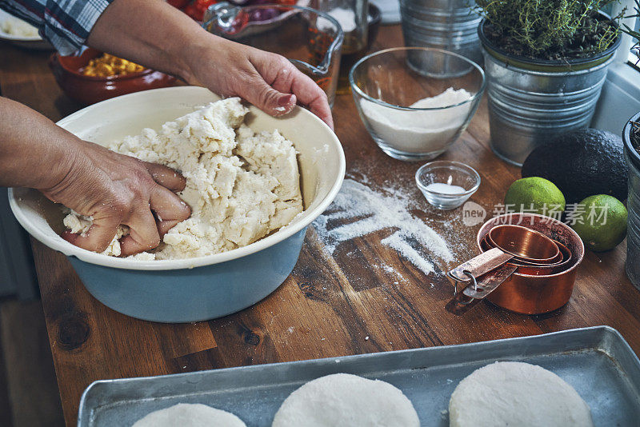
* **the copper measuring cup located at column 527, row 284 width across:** 11 centimeters
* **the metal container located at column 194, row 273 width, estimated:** 28 centimeters
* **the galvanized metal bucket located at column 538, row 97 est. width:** 15 centimeters
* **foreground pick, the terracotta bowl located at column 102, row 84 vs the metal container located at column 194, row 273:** the metal container
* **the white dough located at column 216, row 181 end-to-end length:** 23 centimeters
